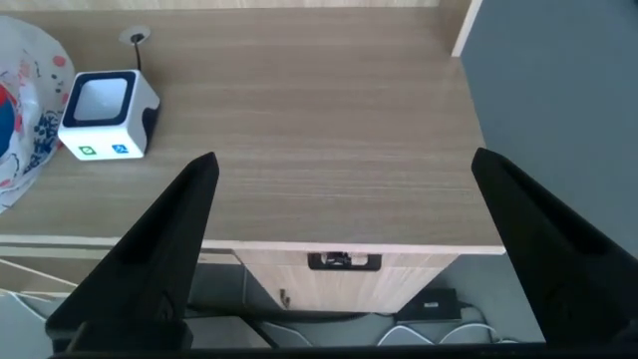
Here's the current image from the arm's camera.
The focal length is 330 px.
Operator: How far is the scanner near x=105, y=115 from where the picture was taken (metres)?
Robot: 0.419 m
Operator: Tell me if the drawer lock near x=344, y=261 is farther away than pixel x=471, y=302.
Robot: No
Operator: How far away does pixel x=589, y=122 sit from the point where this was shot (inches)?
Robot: 55.3 in
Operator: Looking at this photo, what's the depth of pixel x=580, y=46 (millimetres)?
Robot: 1676 mm
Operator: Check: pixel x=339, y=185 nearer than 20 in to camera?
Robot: Yes
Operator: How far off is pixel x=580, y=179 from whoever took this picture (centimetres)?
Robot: 125.6 cm
